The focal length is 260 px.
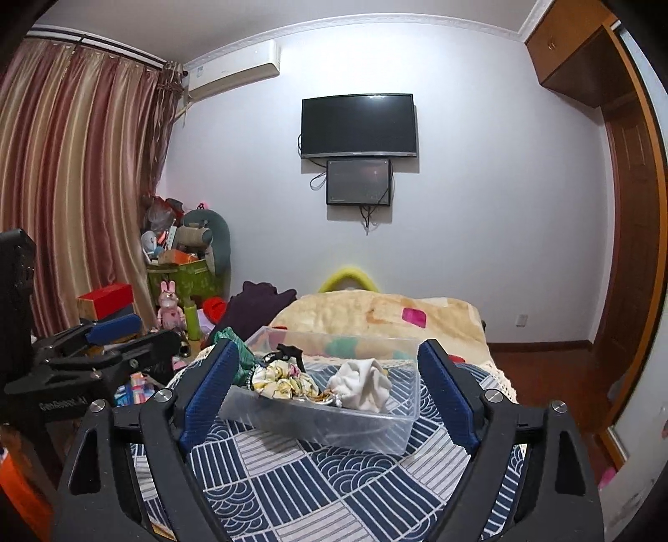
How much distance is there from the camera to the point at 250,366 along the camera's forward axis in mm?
328

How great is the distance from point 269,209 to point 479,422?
5.930ft

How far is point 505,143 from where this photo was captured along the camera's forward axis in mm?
1226

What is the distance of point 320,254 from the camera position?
171.6cm

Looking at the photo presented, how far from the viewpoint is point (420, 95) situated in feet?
4.271

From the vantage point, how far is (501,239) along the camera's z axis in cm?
138.4

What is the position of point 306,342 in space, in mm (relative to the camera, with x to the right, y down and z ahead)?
(-34, 107, 417)

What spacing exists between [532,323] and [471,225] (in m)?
0.897

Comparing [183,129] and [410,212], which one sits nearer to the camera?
[410,212]

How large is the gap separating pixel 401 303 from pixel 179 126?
233.5 centimetres

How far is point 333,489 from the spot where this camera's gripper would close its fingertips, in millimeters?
192

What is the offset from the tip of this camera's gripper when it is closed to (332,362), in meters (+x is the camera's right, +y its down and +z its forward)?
(0.009, 0.107, 0.291)

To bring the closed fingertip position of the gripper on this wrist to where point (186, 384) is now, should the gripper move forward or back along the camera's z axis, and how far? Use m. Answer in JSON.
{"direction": "back", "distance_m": 0.046}

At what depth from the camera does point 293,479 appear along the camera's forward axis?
0.212 m

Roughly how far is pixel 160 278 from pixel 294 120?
4.668 feet

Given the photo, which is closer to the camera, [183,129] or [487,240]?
[487,240]

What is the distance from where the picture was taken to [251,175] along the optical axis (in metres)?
1.708

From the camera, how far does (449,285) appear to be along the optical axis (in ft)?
5.071

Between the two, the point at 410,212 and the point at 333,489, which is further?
the point at 410,212

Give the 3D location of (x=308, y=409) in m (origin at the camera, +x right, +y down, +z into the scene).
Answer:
(-0.019, 0.136, 0.242)

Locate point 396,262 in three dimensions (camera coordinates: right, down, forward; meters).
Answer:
(0.445, -0.094, 1.603)

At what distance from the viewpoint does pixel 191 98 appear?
5.407 ft

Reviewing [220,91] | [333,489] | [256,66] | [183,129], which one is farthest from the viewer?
[183,129]

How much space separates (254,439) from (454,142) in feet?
5.717

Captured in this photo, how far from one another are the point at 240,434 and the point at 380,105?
5.615 feet

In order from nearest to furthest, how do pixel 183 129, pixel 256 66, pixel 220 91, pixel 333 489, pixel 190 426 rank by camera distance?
pixel 190 426 < pixel 333 489 < pixel 256 66 < pixel 220 91 < pixel 183 129

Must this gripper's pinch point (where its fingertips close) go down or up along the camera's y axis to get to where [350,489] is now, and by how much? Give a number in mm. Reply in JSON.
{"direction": "down", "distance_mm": 178}
